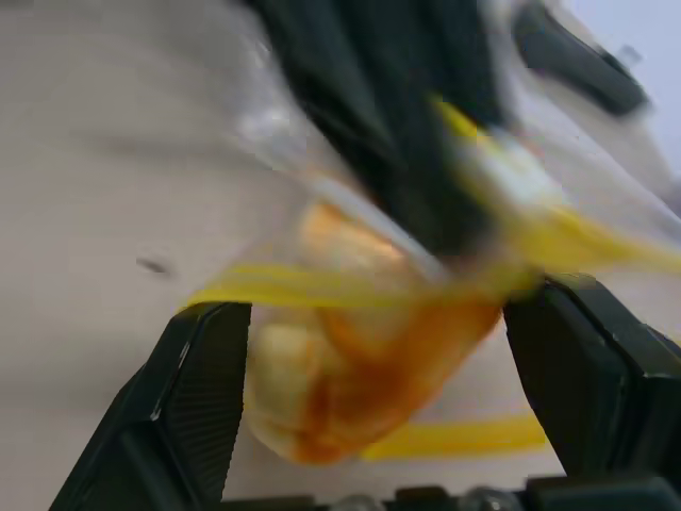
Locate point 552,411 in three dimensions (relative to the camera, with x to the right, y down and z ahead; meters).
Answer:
(0.039, 0.028, 0.076)

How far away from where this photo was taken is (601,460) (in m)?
0.06

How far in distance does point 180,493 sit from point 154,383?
0.02m

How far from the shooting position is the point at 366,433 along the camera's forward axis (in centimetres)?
9.6

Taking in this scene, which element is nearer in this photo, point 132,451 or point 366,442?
point 132,451

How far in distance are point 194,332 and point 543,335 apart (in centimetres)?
6.3

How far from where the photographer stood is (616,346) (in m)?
0.06

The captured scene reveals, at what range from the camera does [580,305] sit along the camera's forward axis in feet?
0.23

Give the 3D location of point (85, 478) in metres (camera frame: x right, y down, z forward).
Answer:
(-0.034, 0.030, 0.057)

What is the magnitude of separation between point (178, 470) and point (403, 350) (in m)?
0.05

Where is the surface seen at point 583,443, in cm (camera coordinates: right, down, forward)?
(4.0, 3.0, 6.7)

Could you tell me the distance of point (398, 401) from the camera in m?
0.09

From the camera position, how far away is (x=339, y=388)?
3.70 inches

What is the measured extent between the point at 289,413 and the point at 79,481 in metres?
0.04

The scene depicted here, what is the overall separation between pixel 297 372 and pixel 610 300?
0.06 metres

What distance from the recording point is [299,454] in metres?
0.10

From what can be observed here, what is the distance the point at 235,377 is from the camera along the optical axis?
84 mm

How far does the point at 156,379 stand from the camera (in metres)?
0.06

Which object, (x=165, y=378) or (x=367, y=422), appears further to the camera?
(x=367, y=422)

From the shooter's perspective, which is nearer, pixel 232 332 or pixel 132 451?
pixel 132 451
